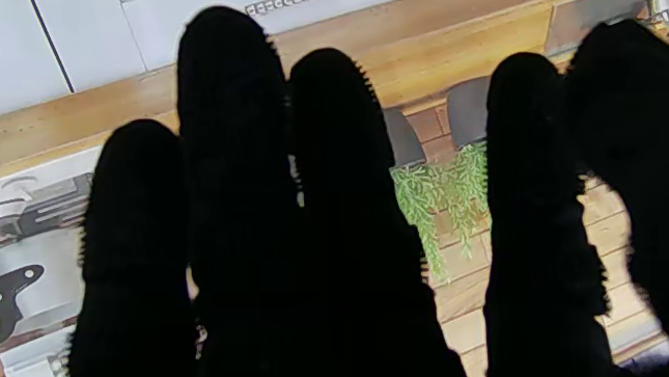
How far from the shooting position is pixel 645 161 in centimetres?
6.8

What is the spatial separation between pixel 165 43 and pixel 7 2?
0.100 meters

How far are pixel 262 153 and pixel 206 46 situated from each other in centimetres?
2.1

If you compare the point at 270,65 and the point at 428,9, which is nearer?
the point at 270,65

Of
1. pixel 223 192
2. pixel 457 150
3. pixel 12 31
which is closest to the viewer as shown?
pixel 223 192

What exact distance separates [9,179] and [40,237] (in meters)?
0.045

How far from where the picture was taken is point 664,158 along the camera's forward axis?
66 millimetres

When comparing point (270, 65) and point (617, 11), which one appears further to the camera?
point (617, 11)

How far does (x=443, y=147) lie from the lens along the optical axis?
44.7 cm

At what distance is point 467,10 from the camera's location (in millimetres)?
446

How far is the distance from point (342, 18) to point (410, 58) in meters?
0.062

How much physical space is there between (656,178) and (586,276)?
0.055 meters

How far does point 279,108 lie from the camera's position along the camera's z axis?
0.331 feet

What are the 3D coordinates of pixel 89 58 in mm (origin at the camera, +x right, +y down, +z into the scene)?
(-169, -92, 407)

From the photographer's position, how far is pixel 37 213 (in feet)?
1.384

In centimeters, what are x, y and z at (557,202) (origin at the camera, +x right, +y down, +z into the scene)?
(4.8, 0.3, 11.7)

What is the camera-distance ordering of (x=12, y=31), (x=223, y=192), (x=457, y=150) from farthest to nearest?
(x=457, y=150) > (x=12, y=31) > (x=223, y=192)

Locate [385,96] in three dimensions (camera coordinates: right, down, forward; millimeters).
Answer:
(41, -74, 443)

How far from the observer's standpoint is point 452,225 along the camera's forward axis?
445mm

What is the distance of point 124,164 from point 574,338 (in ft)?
0.310

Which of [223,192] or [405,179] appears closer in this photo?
[223,192]

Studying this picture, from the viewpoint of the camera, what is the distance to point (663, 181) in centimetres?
6.4

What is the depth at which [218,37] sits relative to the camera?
99 millimetres
